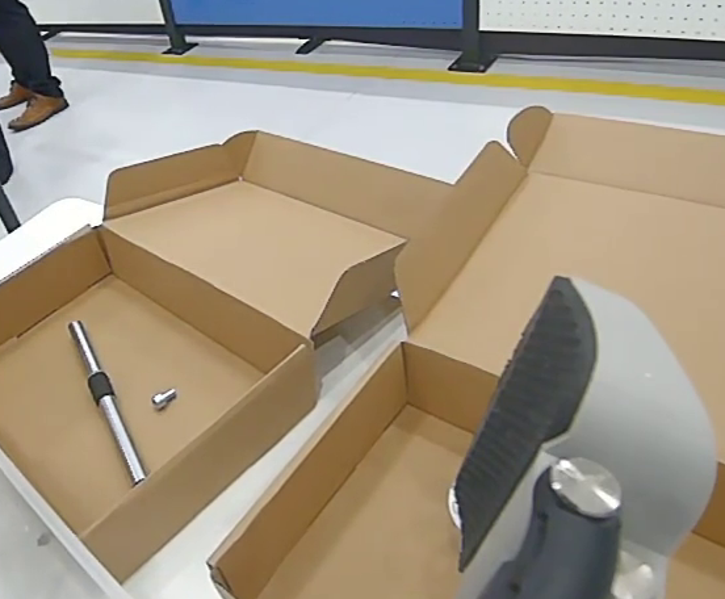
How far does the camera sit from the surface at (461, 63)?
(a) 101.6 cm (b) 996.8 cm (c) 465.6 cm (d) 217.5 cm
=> (d) 217.5 cm
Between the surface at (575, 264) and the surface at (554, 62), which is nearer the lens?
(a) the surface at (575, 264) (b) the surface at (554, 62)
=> (a) the surface at (575, 264)
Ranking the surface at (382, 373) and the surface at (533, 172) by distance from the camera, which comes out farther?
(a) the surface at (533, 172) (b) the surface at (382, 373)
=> (a) the surface at (533, 172)
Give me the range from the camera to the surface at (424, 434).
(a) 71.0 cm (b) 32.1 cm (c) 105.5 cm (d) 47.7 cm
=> (d) 47.7 cm
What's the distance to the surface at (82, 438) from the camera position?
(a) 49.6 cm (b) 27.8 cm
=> (a) 49.6 cm
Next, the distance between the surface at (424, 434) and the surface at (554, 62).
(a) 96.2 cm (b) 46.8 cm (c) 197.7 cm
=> (c) 197.7 cm
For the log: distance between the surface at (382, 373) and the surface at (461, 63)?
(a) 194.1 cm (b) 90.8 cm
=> (a) 194.1 cm
